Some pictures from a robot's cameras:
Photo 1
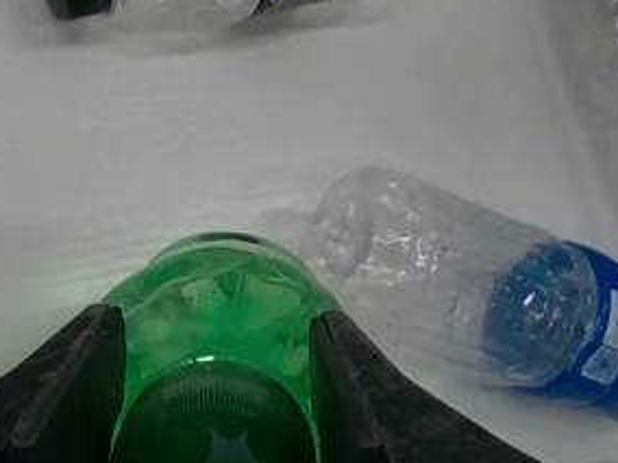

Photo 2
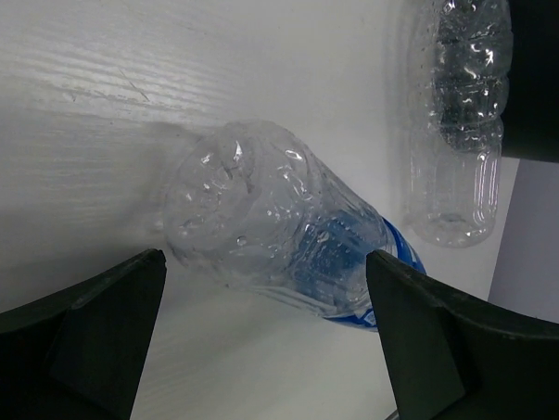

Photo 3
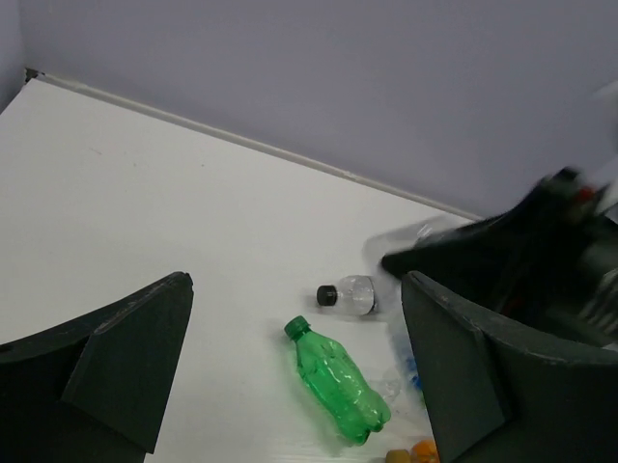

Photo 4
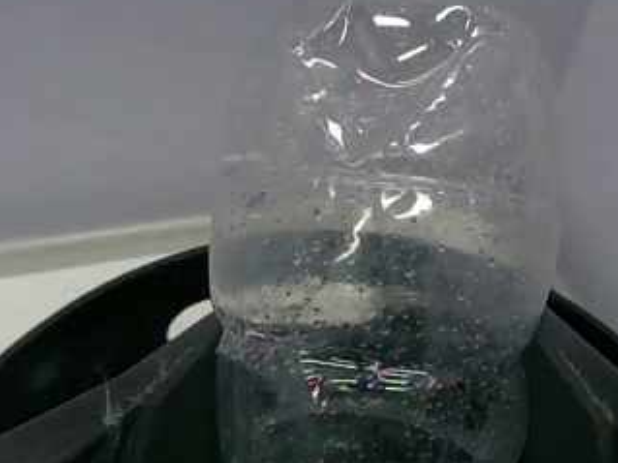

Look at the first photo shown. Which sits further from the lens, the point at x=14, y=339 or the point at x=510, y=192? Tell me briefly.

It's the point at x=510, y=192.

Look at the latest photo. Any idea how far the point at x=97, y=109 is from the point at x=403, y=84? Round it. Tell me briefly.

That's roughly 40 centimeters.

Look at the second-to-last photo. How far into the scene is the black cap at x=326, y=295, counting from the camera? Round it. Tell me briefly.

The depth is 52 centimeters.

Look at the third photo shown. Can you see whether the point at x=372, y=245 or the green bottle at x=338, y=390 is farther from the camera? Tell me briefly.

The point at x=372, y=245 lies farther out.

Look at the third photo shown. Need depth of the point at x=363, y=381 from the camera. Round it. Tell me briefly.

Looks like 44 centimeters.

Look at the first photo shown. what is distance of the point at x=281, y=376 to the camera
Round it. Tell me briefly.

Roughly 13 centimeters.

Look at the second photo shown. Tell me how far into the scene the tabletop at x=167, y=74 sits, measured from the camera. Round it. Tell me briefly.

Around 14 centimeters.

